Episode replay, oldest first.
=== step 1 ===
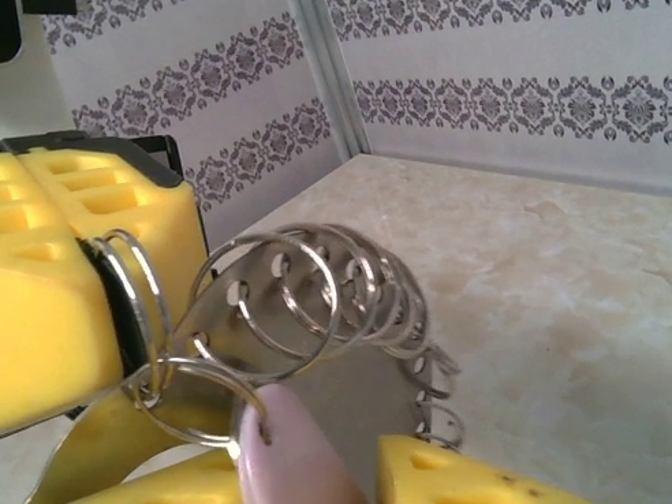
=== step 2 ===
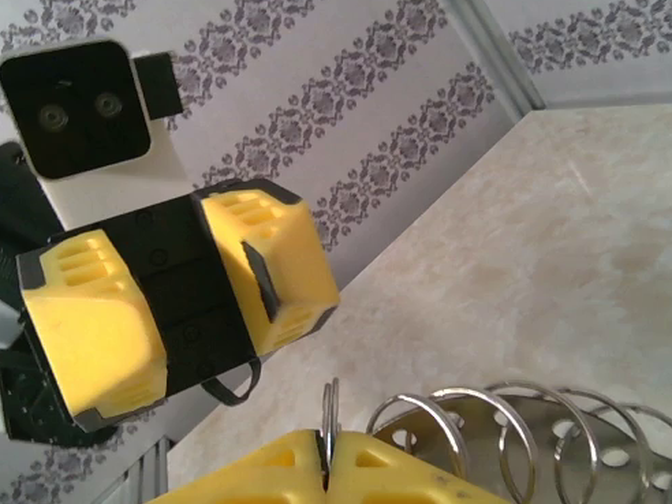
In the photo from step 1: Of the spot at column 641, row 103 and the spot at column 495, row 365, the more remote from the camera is the spot at column 641, row 103.
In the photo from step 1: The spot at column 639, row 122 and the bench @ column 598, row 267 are 0.18 meters apart.
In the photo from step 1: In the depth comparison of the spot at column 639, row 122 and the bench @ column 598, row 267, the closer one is the bench @ column 598, row 267.
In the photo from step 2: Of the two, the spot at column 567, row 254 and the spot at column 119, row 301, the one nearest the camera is the spot at column 119, row 301.
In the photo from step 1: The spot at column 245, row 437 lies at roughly 0.07 meters from the camera.
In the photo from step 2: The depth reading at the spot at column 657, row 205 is 0.47 meters.
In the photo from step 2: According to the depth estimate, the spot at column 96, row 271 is 0.14 meters from the camera.
